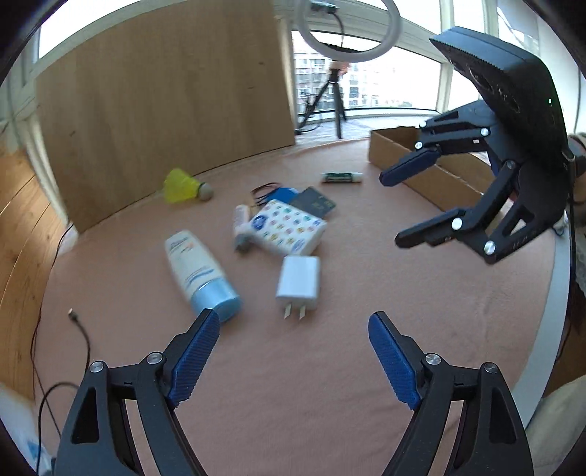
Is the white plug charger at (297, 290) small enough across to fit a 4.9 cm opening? yes
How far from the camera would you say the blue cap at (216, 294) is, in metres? 0.188
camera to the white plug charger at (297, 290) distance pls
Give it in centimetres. 19.3
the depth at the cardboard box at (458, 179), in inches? 9.5
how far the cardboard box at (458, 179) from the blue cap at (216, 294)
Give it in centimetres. 33.2
